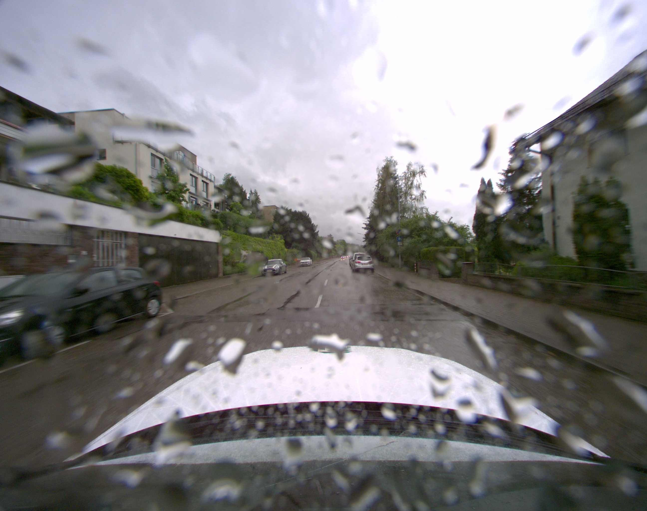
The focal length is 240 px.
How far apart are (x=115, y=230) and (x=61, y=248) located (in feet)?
7.20

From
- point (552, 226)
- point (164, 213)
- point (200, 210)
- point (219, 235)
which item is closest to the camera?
point (552, 226)

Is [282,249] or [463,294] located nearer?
[463,294]

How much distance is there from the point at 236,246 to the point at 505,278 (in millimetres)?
23912

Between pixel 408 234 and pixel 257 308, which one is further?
pixel 408 234

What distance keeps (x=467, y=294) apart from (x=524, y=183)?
37.8ft

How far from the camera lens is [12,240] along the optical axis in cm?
815

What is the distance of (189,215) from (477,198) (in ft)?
65.5

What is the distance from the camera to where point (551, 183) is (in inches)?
432

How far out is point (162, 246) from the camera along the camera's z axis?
1303cm

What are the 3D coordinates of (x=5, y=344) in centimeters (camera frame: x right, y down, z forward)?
(-485, 134, 364)

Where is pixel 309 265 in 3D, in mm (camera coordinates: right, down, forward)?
(-3011, 1855, 40237)

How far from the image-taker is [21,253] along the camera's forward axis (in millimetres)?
7104

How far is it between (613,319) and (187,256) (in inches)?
697

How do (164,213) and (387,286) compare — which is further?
(164,213)

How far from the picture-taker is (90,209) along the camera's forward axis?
916 cm

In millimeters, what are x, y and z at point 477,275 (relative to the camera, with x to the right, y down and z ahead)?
(6245, 888, 10082)

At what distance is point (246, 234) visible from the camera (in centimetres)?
2974

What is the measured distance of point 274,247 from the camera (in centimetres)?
4008

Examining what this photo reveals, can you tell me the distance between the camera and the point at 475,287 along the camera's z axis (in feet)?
31.2

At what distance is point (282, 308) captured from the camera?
22.8 feet

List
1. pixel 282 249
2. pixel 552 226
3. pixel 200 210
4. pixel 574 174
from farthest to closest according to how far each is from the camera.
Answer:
pixel 282 249 → pixel 200 210 → pixel 552 226 → pixel 574 174

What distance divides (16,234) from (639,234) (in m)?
20.9
